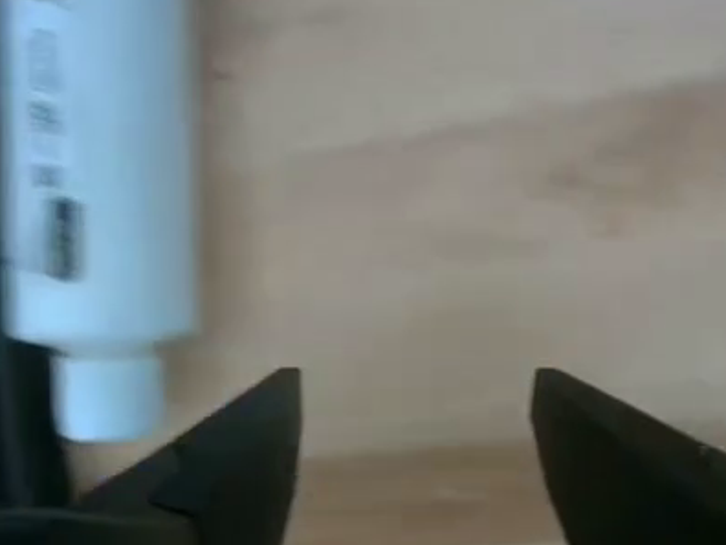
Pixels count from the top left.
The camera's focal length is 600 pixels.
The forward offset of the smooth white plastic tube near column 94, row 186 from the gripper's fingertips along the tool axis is 46 mm.
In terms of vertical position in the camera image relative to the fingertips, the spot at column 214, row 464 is further down.
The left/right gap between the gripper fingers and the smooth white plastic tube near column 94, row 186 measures 78 mm to the left.
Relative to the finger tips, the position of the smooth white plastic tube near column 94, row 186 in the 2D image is higher.
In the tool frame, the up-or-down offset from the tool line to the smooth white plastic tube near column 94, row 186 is 28 mm up.
